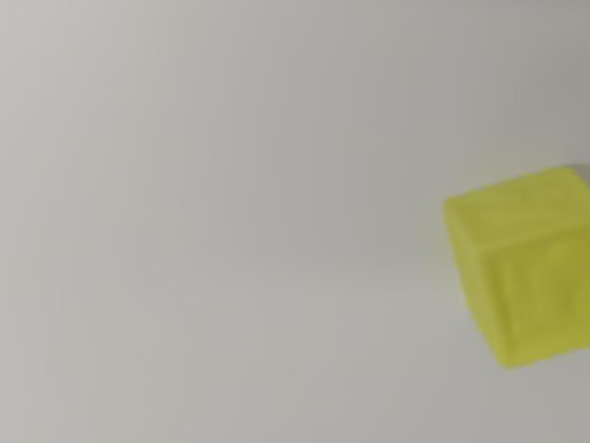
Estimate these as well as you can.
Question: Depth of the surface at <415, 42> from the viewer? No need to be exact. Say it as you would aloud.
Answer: Three hundred eighty-seven millimetres.

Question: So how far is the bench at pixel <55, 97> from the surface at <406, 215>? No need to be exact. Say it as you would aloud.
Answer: One hundred fifty-six millimetres.

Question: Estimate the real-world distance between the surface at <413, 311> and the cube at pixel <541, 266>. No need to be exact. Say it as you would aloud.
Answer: Seventy-three millimetres.

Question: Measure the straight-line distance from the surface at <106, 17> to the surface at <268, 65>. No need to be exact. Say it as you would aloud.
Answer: Sixty-eight millimetres.

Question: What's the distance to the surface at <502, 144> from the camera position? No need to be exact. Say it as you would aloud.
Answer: Four hundred two millimetres.

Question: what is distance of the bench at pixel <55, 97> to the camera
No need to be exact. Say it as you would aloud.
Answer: Three hundred eighty-eight millimetres.

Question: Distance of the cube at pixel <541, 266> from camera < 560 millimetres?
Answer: Yep.

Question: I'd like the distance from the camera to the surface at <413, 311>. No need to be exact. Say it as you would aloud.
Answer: Four hundred twenty-seven millimetres.

